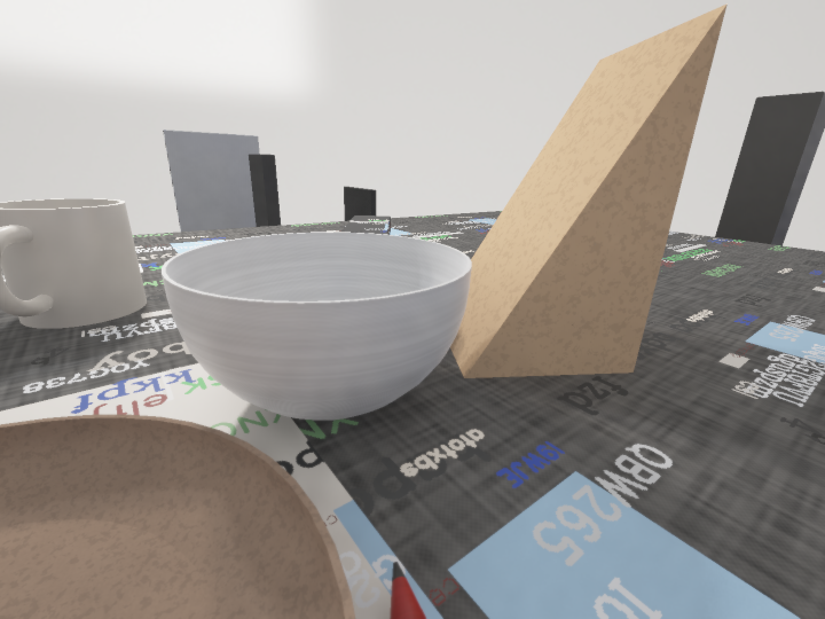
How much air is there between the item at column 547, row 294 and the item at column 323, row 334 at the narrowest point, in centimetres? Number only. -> 2.7
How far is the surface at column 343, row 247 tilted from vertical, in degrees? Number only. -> 2
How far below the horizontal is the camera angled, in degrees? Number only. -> 20
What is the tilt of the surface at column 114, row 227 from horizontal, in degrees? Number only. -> 90
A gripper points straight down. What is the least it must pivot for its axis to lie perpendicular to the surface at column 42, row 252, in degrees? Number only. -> 90
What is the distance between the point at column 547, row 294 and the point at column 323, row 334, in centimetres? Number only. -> 12.8
